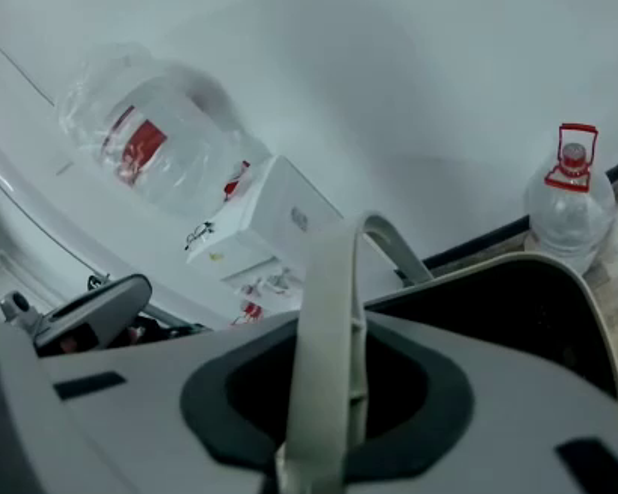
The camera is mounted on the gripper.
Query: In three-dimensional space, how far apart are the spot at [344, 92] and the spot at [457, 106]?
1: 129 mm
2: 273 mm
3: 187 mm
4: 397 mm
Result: 2
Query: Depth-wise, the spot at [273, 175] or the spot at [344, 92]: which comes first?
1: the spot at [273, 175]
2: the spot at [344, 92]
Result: 2
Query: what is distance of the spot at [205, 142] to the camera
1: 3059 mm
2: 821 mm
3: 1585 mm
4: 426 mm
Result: 4
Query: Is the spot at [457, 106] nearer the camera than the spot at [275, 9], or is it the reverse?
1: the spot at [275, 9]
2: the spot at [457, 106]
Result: 1
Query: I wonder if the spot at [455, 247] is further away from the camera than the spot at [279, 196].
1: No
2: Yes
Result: 2
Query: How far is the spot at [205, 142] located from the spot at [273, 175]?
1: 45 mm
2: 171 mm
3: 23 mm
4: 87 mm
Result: 2
